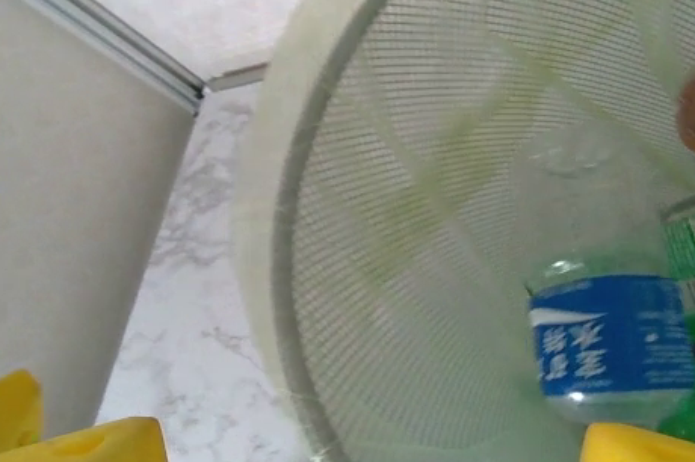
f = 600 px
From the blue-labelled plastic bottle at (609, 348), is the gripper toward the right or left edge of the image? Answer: Left
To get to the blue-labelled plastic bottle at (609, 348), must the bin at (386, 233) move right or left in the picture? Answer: Right
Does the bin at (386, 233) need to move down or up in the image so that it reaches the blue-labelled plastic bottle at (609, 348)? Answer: Down
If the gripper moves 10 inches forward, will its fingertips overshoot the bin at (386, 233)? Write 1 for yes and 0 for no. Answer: 1
